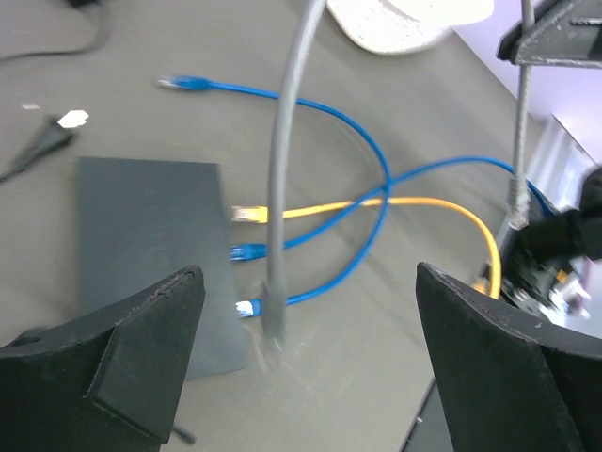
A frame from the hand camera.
<question>Depth ordering question: point (517, 263) in front of point (533, 95) relative to the camera?</question>
<answer>yes</answer>
<question>Given point (325, 379) and point (154, 30), return the one closer to the camera.</question>
<answer>point (325, 379)</answer>
<question>Next: point (578, 325) or point (569, 121), which is closer to the camera?</question>
<answer>point (578, 325)</answer>
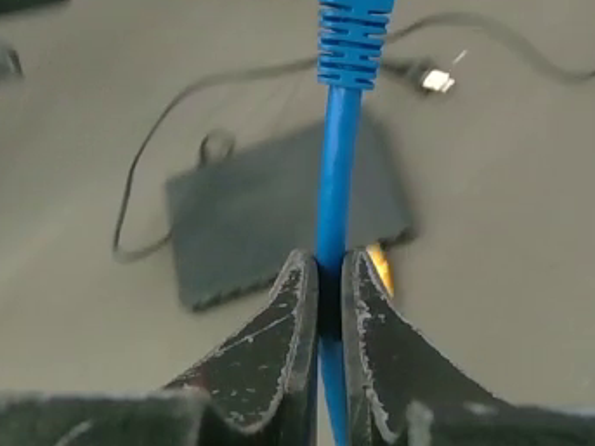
<question>Given point (326, 59) and point (235, 143), return the one closer to the camera.</question>
<answer>point (326, 59)</answer>
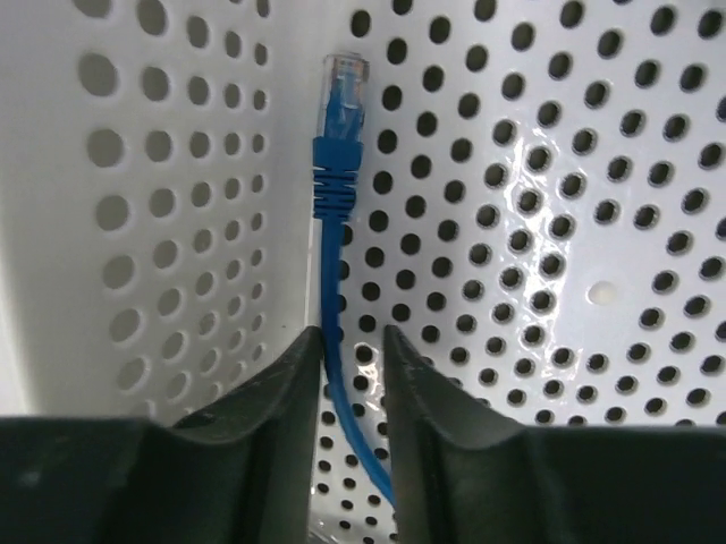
<question>Given point (221, 294) and point (193, 435), return the one closer to the camera.</question>
<answer>point (193, 435)</answer>
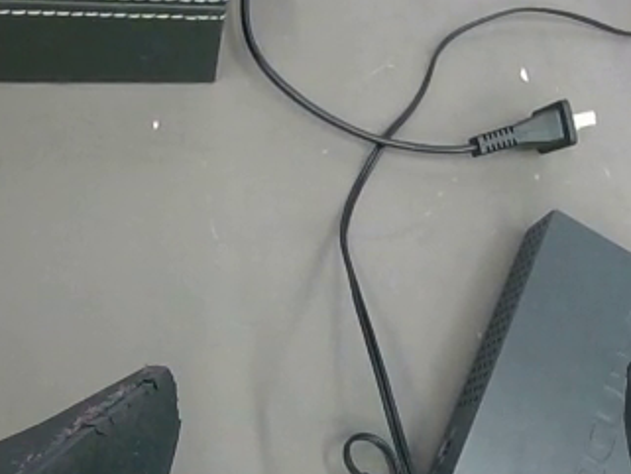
<question>Given point (470, 473) and point (398, 34), return the one closer to the camera.</question>
<answer>point (470, 473)</answer>
